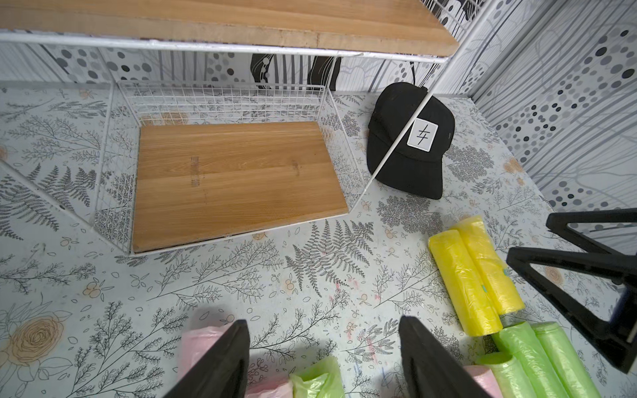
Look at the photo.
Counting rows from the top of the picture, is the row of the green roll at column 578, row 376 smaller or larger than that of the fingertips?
Larger.
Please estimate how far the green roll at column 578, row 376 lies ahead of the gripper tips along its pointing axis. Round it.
4 inches.
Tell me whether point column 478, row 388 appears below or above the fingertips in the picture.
Below.
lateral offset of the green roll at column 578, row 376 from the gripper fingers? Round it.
Right: 13 inches.
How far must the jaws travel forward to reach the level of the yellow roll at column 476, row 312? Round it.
6 inches.
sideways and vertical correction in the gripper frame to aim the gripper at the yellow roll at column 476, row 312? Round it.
Right: 8 inches / down: 7 inches.
